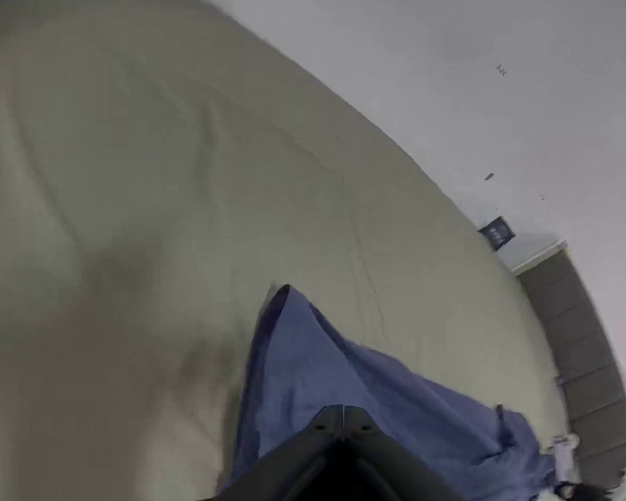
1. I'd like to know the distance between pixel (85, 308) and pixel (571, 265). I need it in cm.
161.3
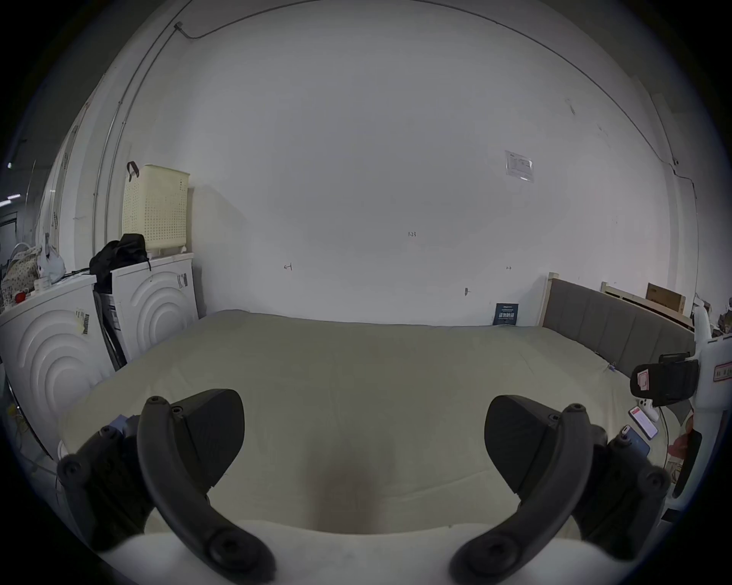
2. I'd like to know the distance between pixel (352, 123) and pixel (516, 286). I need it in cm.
130.5
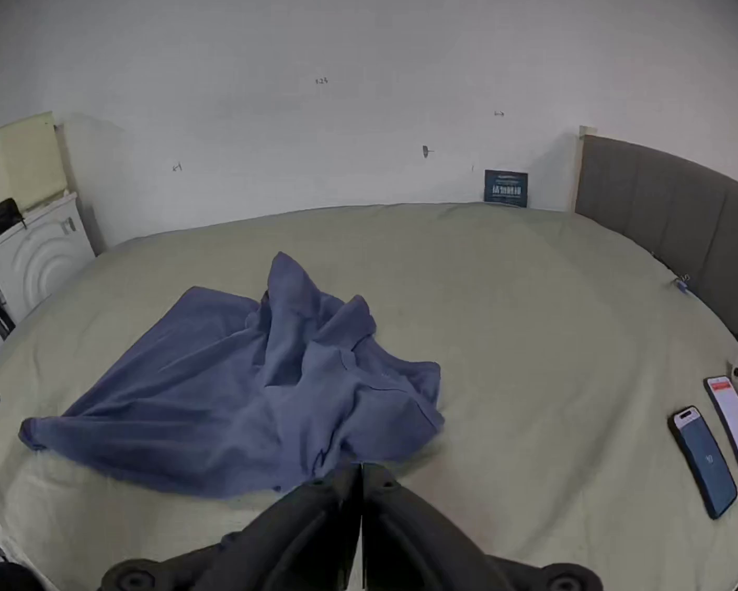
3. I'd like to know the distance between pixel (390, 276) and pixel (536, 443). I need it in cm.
35.6
